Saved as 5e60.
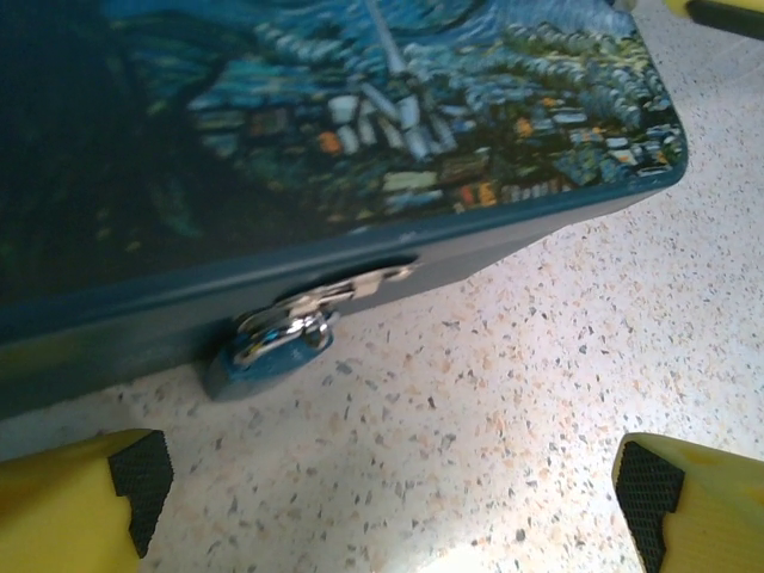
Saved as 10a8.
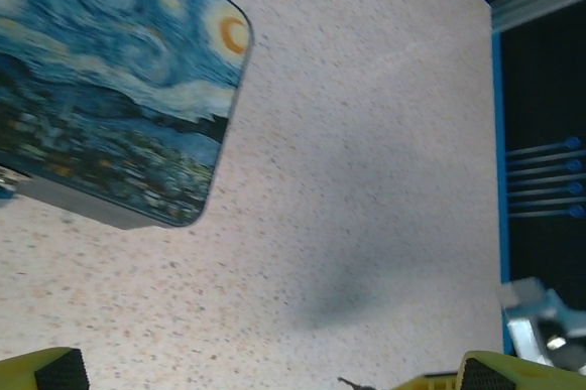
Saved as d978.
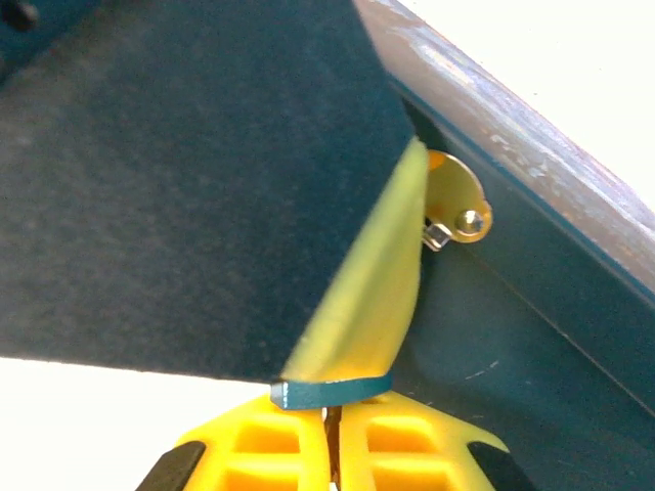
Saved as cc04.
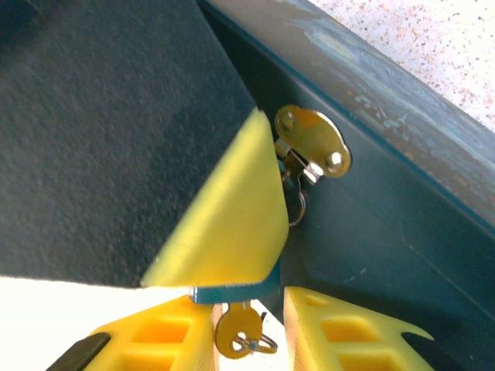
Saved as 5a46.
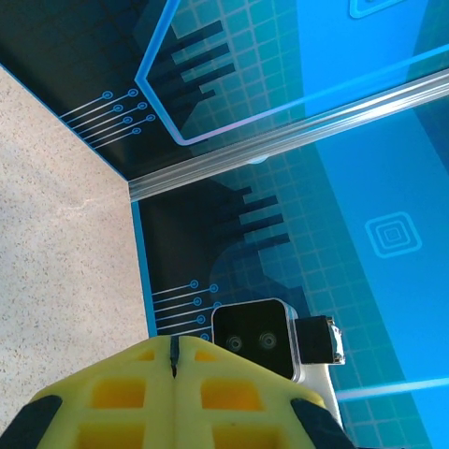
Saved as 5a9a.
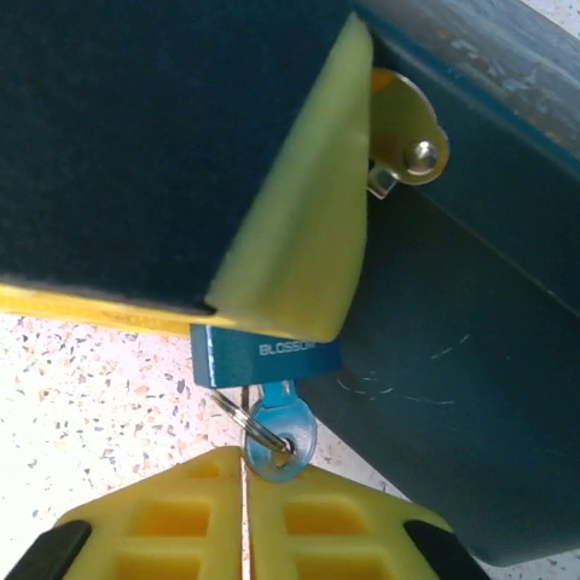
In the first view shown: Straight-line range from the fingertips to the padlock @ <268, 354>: 1.2 in.
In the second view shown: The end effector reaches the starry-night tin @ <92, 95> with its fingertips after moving 3.0 in to the left, 1.8 in up and 4.1 in forward.
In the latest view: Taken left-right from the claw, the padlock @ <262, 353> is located 0.1 in to the right.
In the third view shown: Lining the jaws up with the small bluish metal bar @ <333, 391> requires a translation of 0.0 in to the left and 0.9 in up.
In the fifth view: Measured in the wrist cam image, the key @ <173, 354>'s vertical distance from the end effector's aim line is 0.5 in up.
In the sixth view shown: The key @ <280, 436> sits 0.8 in from the gripper's fingertips.
